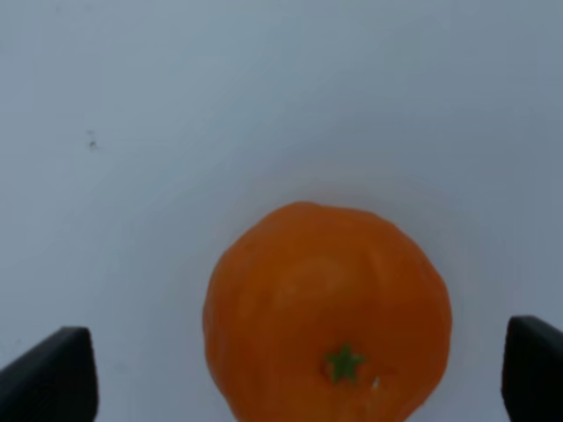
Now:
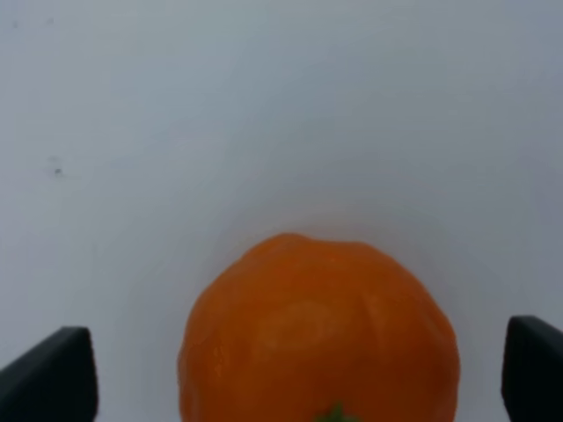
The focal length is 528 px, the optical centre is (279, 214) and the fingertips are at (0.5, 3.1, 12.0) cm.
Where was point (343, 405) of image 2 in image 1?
[351, 346]
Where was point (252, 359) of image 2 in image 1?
[273, 304]
